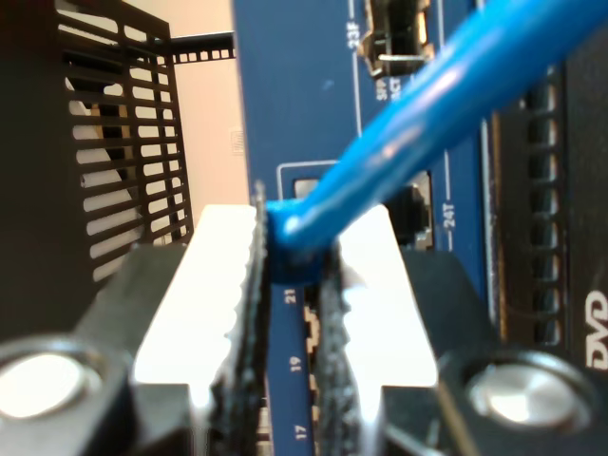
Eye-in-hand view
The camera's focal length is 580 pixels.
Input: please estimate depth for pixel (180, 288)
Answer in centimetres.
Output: about 8.1 centimetres
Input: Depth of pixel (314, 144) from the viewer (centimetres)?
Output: about 10.8 centimetres
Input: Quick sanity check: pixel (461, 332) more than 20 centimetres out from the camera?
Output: no
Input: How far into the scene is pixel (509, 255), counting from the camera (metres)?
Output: about 0.098 metres
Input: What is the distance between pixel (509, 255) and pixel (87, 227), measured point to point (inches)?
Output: about 11.7 inches
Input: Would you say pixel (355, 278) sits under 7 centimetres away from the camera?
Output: no
